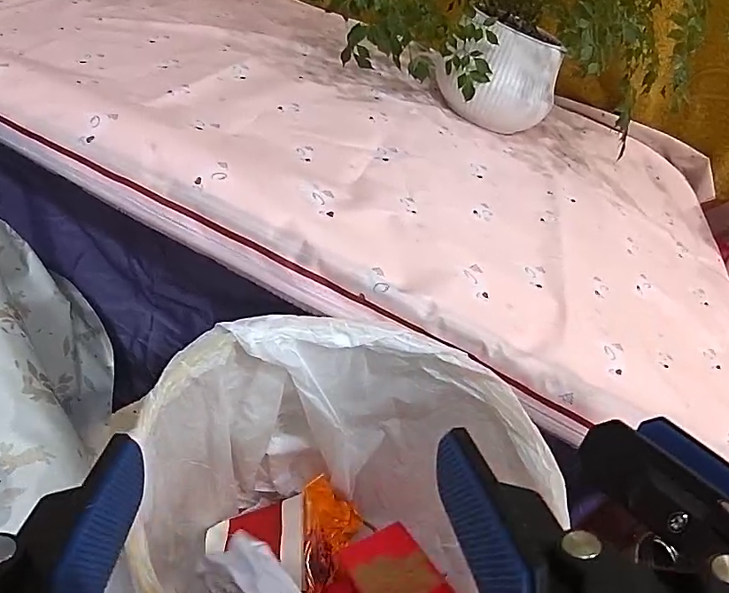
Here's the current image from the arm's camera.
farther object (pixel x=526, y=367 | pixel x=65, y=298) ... pixel x=65, y=298
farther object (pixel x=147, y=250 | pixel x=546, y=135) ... pixel x=546, y=135
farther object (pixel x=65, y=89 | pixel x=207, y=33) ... pixel x=207, y=33
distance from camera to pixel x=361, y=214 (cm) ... 40.3
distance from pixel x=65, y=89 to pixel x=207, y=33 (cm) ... 29.2
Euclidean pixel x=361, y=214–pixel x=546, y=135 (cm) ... 45.5
